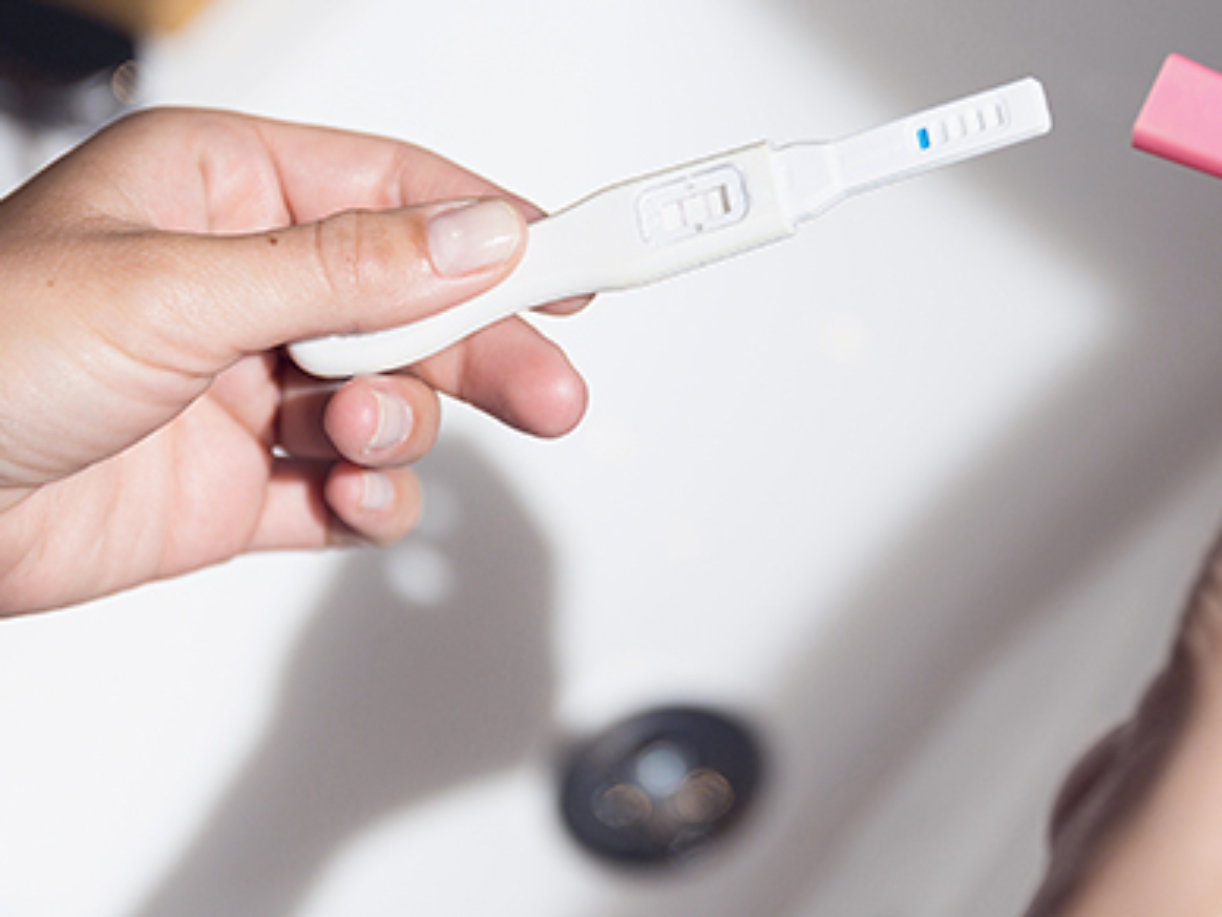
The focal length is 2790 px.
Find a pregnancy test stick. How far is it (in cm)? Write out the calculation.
Location: (694, 219)
Endpoints: (303, 363), (1040, 92)
Apparent size = √((1040 - 303)² + (363 - 92)²) = 785 px
Real size ≈ 14.8 cm
Distance = focal length · real size / apparent size = 2790 · 14.8 / 785 = 52.6 cm
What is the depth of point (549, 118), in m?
0.77
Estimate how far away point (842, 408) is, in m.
0.74
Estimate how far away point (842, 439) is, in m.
0.73
